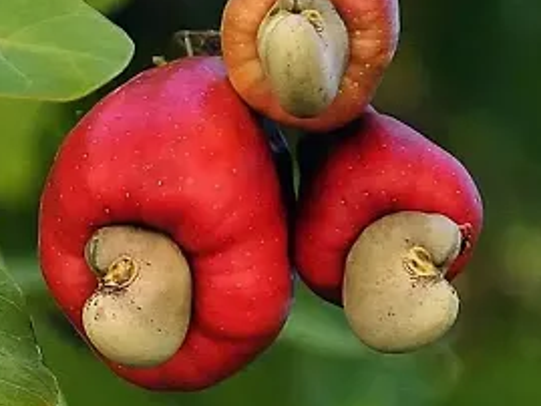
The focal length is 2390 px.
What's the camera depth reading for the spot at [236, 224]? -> 47.1 cm
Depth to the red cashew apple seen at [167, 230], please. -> 47.4 cm
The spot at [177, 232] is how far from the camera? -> 47.3 cm
